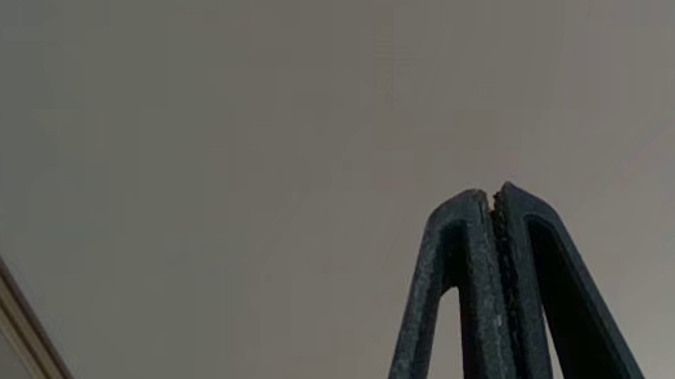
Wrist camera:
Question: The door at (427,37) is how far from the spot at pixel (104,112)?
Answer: 25.4cm

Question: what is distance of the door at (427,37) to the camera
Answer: 57.1cm

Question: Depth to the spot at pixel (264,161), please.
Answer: 65.5cm

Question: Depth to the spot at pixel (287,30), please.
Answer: 58.5cm

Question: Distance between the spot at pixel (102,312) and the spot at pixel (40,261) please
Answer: 7.3cm

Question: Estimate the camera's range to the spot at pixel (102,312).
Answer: 79.3cm

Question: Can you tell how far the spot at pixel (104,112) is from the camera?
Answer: 65.4cm

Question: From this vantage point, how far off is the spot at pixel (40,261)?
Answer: 76.4cm

